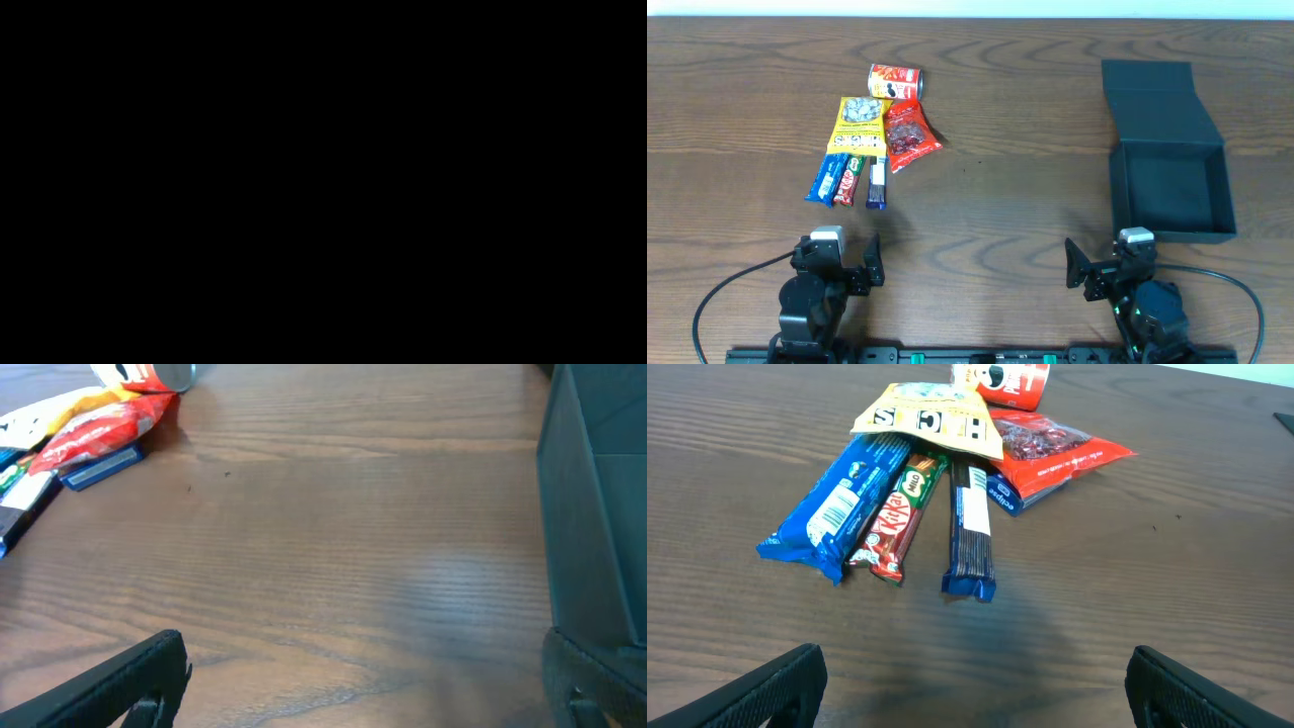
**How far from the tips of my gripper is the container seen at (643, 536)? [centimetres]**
22.2 cm

